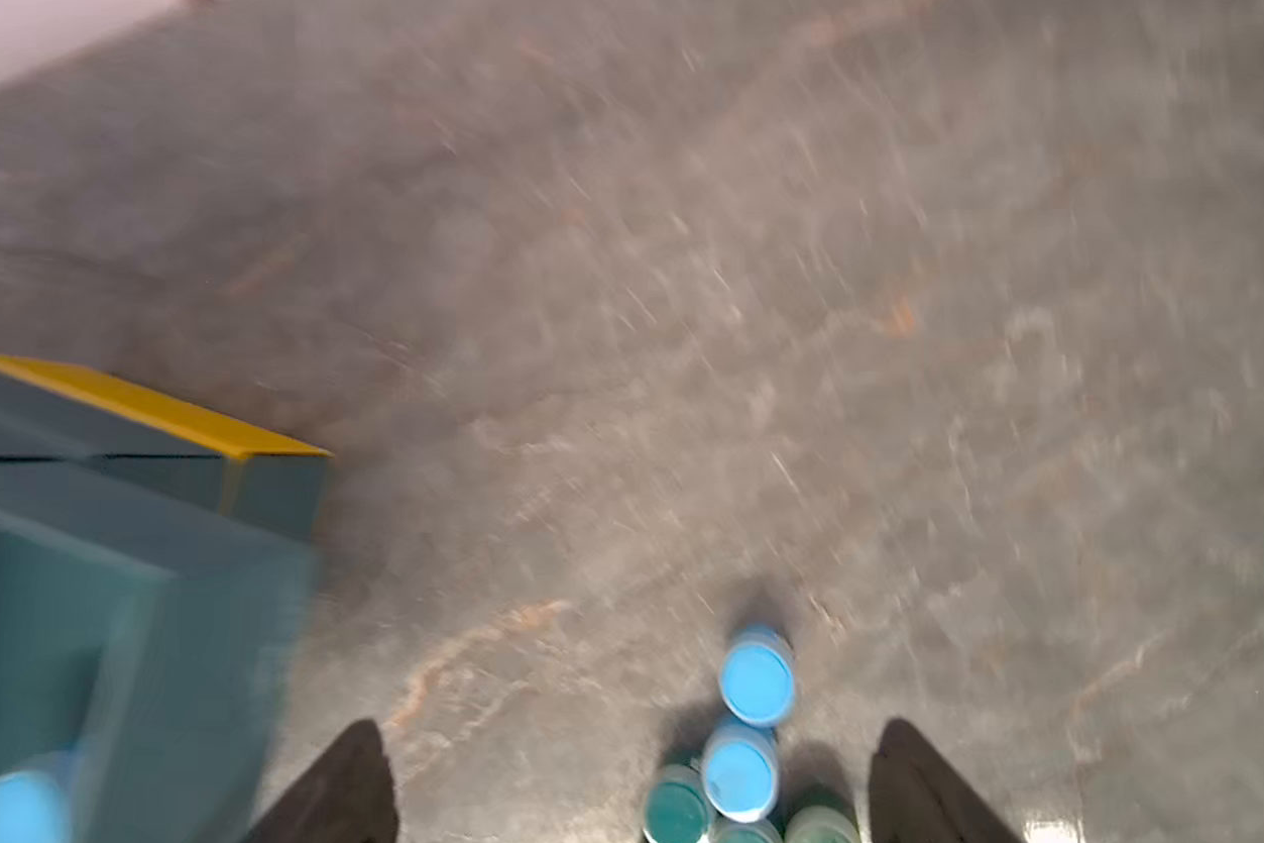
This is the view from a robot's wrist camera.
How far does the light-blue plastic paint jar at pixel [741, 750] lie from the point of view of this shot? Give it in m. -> 0.307 metres
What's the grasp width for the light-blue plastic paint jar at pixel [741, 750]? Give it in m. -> 0.034 metres
